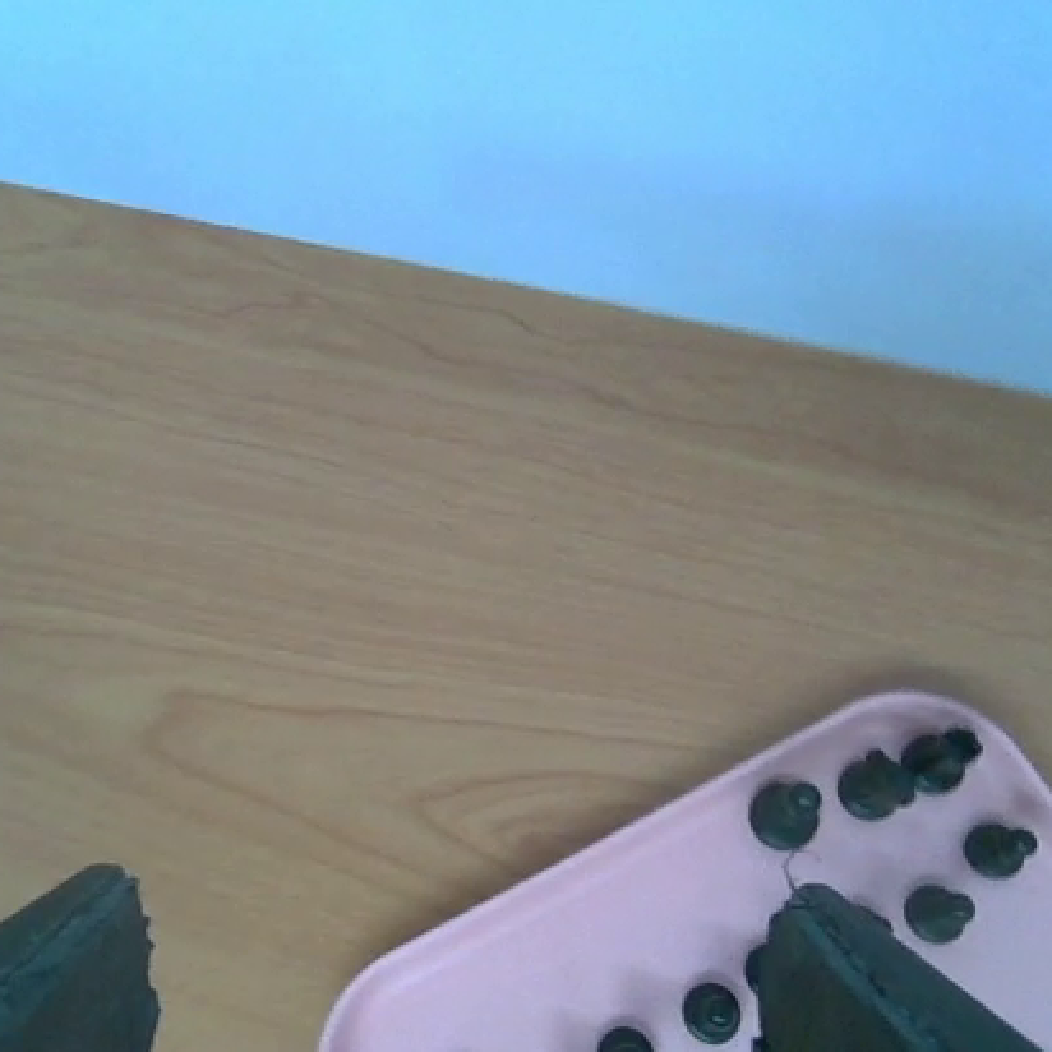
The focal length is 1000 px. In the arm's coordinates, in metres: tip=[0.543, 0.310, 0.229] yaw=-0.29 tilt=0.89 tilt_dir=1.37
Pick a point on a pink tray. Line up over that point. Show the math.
Pink tray: pixel (494, 1002)
Going straight down, the gripper lands at: (543, 1009)
Gap right in the image ≈ -0.013 m
Gap up in the image ≈ 0.001 m
Image right, in the arm's axes = (cos(yaw), sin(yaw)) = (cos(-0.29), sin(-0.29)) = (0.958, -0.286)
Image up, in the arm's axes = (-sin(yaw), cos(yaw)) = (0.286, 0.958)
Move = gap right × image right + gap up × image up = -0.013 × (0.958, -0.286) + 0.001 × (0.286, 0.958) = (-0.012, 0.005) m
Target = tip + move = (0.543, 0.310) + (-0.012, 0.005) = (0.531, 0.315) m
Length of the move = √((-0.012)² + 0.005²) = 0.013 m
Lined up to begin with (within 0.02 m)? 0.013 < 0.02, so yes
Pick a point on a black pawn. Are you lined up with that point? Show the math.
Black pawn: pixel (938, 912)
Going straight down, the gripper lands at: (543, 1009)
Gap right in the image ≈ 0.109 m
Gap up in the image ≈ 0.025 m
Image right, in the arm's axes = (cos(yaw), sin(yaw)) = (cos(-0.29), sin(-0.29)) = (0.958, -0.286)
Image up, in the arm's axes = (-sin(yaw), cos(yaw)) = (0.286, 0.958)
Move = gap right × image right + gap up × image up = 0.109 × (0.958, -0.286) + 0.025 × (0.286, 0.958) = (0.112, -0.007) m
Target = tip + move = (0.543, 0.310) + (0.112, -0.007) = (0.655, 0.303) m
Length of the move = √(0.112² + (-0.007)²) = 0.112 m
Lined up (within 0.02 m)? 0.112 ≥ 0.02, so no
